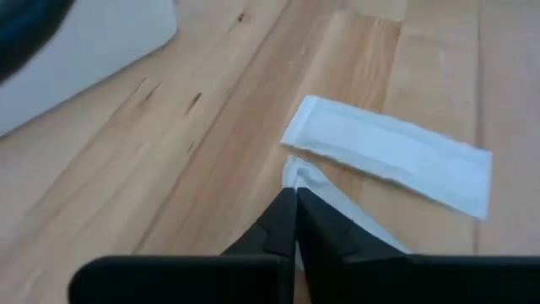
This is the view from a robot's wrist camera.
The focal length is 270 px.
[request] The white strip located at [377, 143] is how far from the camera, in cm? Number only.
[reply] 12.8
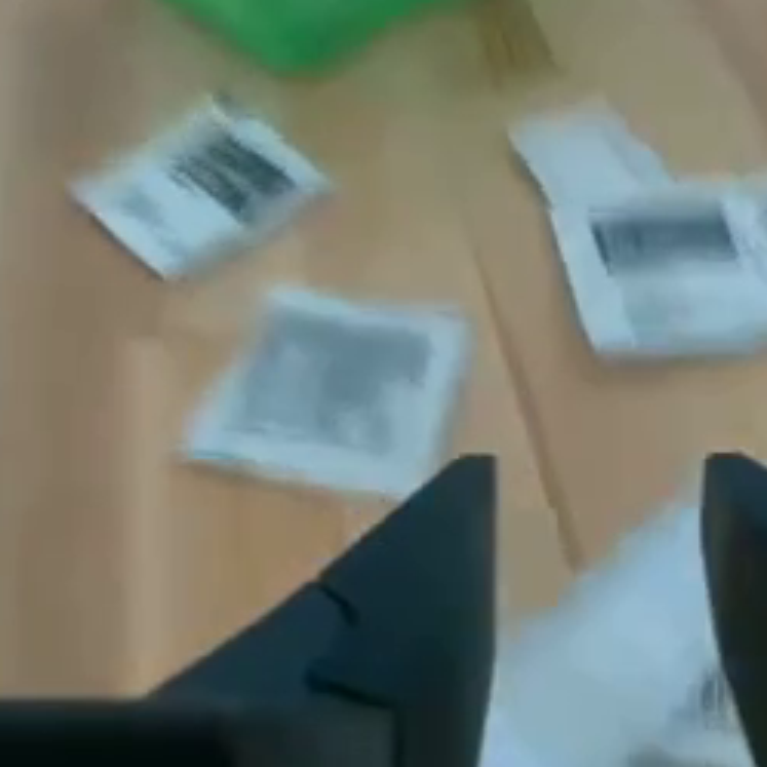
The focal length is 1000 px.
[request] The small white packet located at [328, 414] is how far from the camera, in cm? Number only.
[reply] 23.5
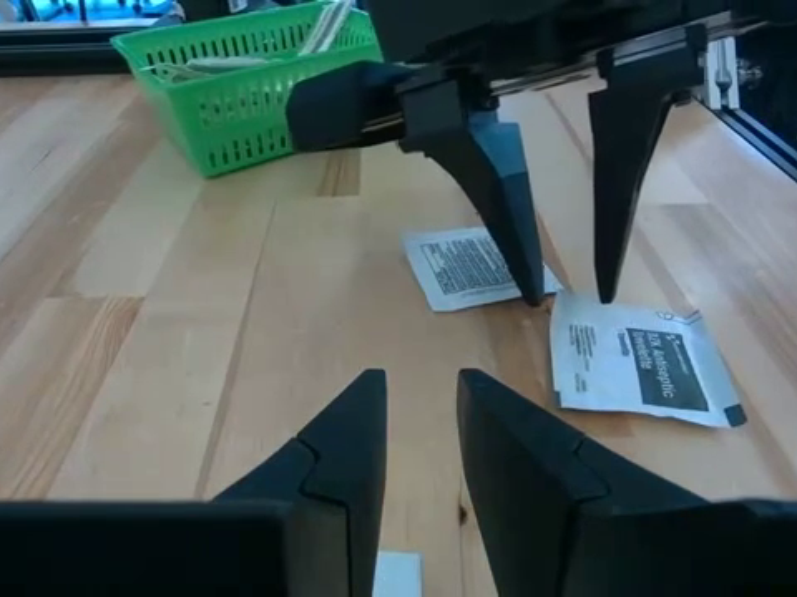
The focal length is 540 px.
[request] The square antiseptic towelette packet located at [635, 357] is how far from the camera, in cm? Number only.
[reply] 19.3
